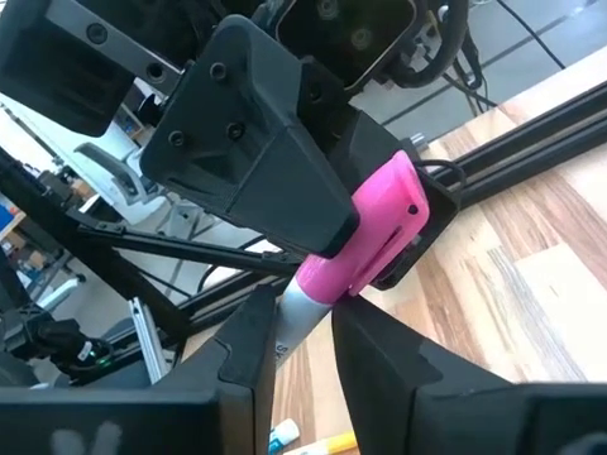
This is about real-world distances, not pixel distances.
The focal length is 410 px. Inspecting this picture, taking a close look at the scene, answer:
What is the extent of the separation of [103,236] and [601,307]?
20.55 inches

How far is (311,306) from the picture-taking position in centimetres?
9.9

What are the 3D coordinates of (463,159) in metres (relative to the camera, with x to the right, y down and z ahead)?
(0.195, -0.083, 0.525)

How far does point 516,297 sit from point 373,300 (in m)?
0.14

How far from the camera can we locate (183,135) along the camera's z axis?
12.7cm

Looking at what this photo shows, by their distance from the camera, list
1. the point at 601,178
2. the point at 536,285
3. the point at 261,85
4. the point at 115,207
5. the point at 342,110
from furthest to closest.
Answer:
the point at 115,207 > the point at 601,178 > the point at 536,285 > the point at 342,110 > the point at 261,85

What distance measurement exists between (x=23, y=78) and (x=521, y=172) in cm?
47.5

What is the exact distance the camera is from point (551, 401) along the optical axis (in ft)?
0.12

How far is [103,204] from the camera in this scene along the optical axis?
4132 millimetres

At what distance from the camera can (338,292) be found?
9.8 cm

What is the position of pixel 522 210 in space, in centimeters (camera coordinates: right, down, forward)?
(22.3, -1.7, 44.1)

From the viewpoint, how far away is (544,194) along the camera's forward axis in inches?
17.34

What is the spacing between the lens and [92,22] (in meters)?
0.12

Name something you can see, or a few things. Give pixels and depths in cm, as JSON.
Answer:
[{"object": "white barrel", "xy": [294, 315], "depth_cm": 10.1}]

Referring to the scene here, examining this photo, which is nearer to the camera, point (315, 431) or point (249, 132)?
point (249, 132)

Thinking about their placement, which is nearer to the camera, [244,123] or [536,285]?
[244,123]

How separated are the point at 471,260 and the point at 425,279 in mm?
48

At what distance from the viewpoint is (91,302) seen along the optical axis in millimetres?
3100
